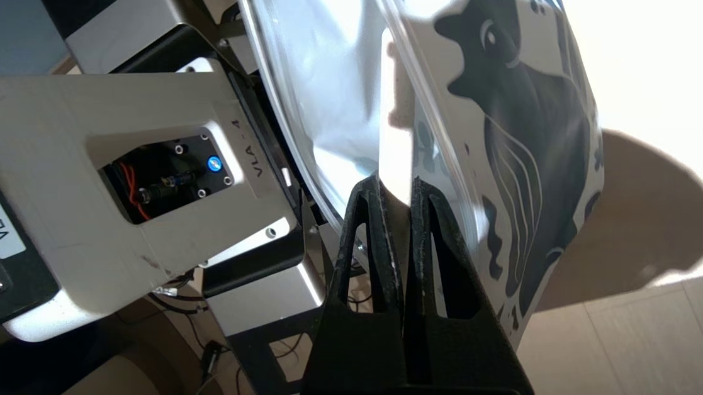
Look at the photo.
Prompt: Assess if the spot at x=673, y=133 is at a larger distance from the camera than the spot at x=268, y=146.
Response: No

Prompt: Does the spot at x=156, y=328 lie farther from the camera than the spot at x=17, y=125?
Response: Yes

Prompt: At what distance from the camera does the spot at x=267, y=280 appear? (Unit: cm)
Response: 43.3 cm or so.

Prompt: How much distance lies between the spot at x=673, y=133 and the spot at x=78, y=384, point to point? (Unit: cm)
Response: Close to 160.3 cm.

